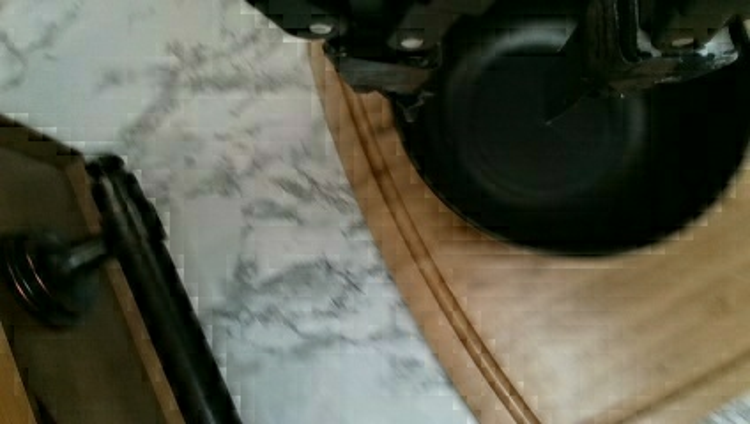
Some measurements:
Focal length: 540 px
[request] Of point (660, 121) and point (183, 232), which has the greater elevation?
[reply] Point (660, 121)
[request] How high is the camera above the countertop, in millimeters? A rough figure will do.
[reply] 327 millimetres
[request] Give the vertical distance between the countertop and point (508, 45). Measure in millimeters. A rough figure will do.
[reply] 28 millimetres
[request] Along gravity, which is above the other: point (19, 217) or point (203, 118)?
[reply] Point (19, 217)
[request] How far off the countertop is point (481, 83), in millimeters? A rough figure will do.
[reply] 25 millimetres
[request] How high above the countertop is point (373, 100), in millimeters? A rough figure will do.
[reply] 19 millimetres
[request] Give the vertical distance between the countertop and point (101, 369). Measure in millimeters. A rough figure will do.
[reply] 55 millimetres
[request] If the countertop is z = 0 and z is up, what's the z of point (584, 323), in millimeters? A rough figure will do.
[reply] 16 millimetres
